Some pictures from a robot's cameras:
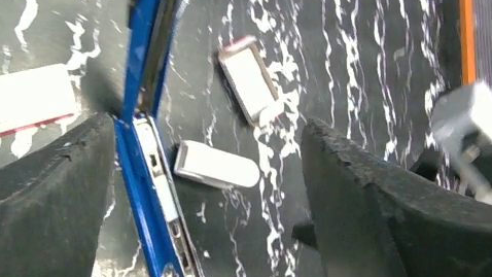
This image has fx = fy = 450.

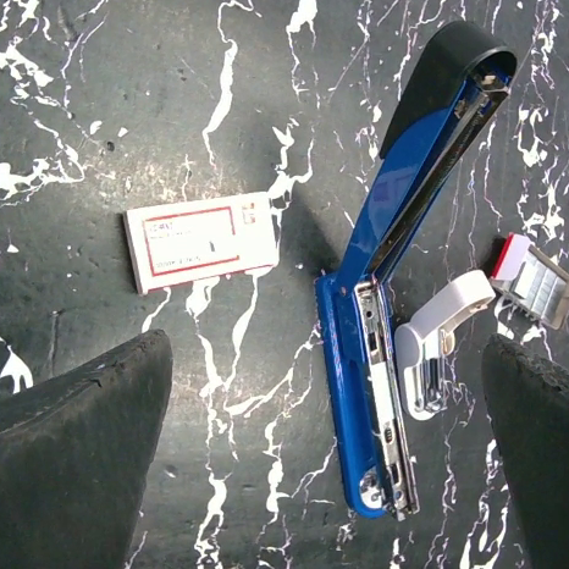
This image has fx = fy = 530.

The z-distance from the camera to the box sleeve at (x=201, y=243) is 25 centimeters.
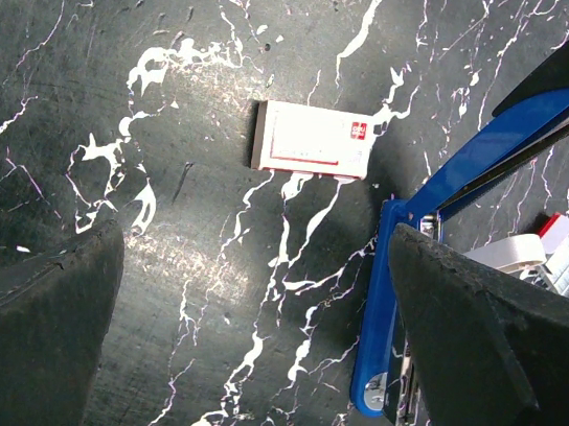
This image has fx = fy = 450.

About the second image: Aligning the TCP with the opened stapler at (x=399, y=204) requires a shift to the right.
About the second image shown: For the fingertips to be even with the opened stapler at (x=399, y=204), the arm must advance 9 centimeters.
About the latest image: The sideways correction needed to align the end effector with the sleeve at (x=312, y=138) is 3 centimeters right.
